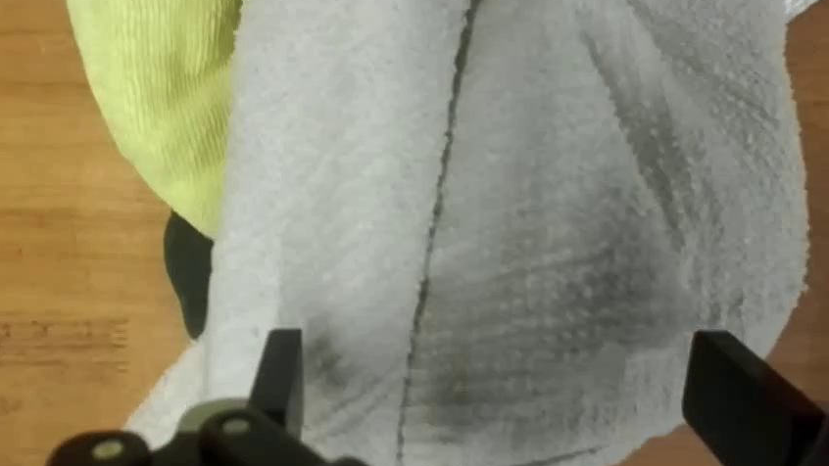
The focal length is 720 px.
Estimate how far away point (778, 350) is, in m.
0.239
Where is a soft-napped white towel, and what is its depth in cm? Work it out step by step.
Pixel: (517, 206)
Opposite edges: (230, 134), (805, 243)
Size in the image = sqrt((805 - 230)^2 + (243 - 134)^2) = 585 px
Real size ≈ 13.9 cm
Distance = focal length * real size / size in the image = 720 * 13.9 / 585 = 17.1 cm
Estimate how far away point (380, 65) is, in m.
0.165
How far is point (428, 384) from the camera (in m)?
0.170
